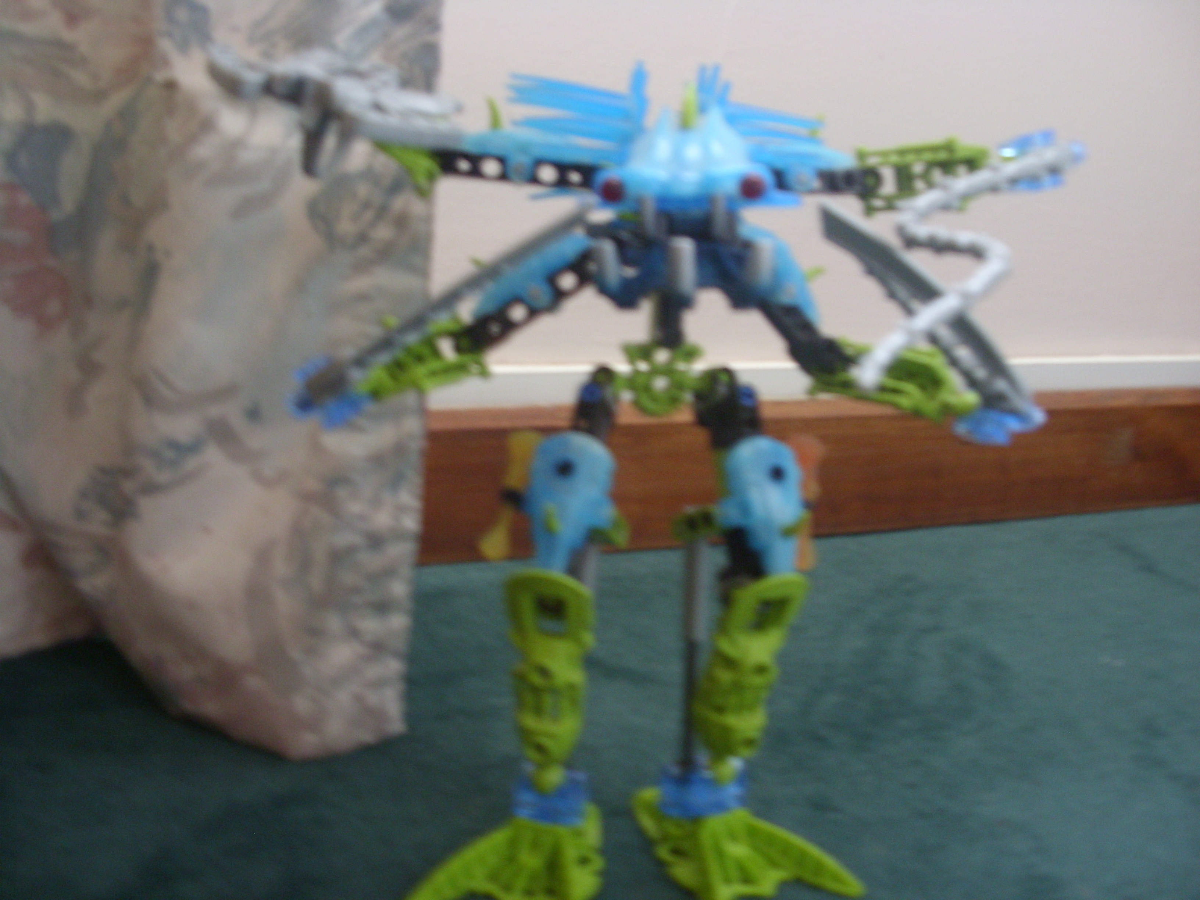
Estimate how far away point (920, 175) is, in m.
0.358
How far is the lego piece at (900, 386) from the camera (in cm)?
36.6
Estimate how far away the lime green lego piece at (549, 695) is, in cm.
37.7
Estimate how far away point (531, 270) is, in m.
0.361
